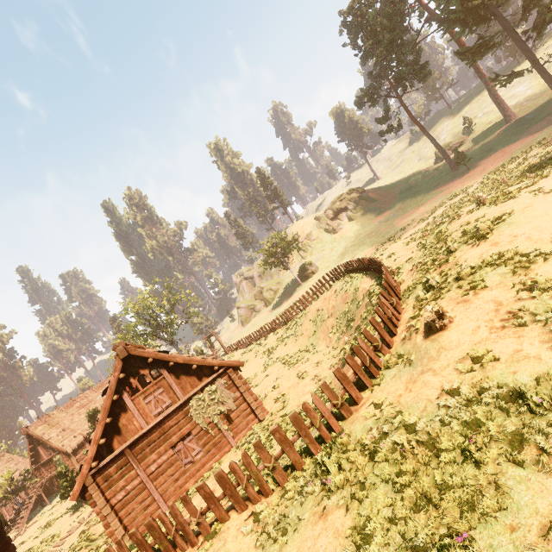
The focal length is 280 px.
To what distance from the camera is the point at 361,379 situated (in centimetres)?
846

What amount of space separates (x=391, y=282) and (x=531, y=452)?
8.50 m

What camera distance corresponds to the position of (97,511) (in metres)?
12.3

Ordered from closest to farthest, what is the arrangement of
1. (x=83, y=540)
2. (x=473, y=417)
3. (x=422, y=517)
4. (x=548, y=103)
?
(x=422, y=517)
(x=473, y=417)
(x=83, y=540)
(x=548, y=103)

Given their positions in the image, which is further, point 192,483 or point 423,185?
point 423,185

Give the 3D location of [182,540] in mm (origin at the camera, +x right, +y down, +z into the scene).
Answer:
(-2576, 7277, 7598)

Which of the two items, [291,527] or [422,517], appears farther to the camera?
[291,527]

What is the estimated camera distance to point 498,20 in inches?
1288

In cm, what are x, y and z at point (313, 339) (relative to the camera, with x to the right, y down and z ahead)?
(312, 528, 2298)

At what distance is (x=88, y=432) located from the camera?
1214 inches

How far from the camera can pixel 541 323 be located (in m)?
6.08

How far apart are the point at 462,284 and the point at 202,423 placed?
1367 centimetres

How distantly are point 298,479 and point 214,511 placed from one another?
8.19 feet

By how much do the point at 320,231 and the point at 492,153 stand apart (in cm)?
3043

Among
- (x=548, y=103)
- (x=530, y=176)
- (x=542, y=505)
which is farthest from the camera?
(x=548, y=103)

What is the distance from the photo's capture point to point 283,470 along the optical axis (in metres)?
7.43

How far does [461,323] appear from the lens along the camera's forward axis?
7652 millimetres

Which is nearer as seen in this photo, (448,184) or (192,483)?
(192,483)

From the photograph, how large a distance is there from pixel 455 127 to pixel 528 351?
73.9 meters

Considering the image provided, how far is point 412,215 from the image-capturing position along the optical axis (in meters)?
38.1

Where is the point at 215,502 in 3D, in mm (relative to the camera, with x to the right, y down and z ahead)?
(-1639, 6104, 7441)

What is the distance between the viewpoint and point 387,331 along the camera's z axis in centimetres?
1087

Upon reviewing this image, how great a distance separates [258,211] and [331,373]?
215 feet
